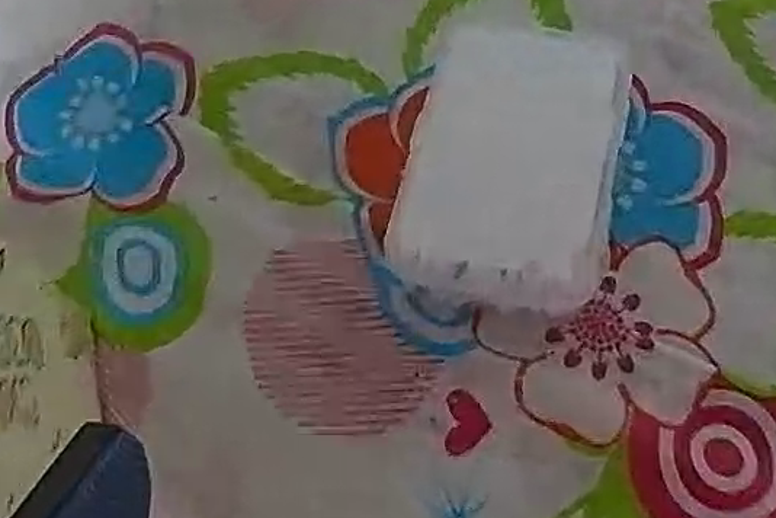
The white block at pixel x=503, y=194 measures 6 centimeters across.
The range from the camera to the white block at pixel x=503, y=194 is 24 centimeters.
